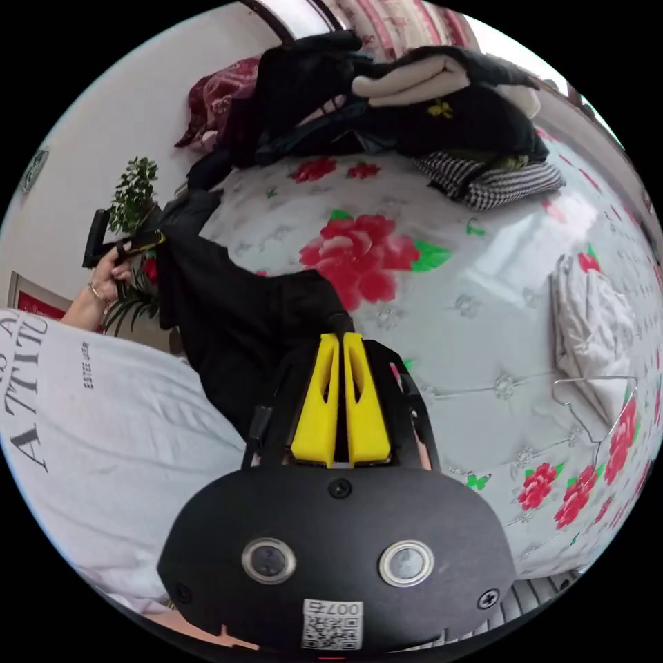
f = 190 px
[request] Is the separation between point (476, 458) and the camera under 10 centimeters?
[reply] No
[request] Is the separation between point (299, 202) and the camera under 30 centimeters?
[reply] No
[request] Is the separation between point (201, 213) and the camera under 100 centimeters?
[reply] Yes
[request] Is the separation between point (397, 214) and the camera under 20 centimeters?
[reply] No
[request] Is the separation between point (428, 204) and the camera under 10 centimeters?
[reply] No
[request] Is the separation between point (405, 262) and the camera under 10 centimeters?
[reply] No
